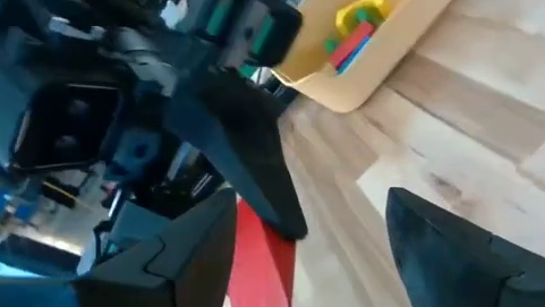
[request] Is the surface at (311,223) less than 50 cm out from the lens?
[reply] Yes
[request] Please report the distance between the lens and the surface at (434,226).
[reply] From where the picture was taken, the surface at (434,226) is about 7.9 cm away.
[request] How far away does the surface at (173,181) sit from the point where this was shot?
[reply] The camera is separated from the surface at (173,181) by 19.6 cm.
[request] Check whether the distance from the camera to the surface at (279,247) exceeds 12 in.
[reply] No
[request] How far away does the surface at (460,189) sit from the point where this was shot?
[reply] In this image, the depth of the surface at (460,189) is roughly 25.8 cm.
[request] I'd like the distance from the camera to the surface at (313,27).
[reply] The surface at (313,27) appears at a camera distance of 45.2 cm.
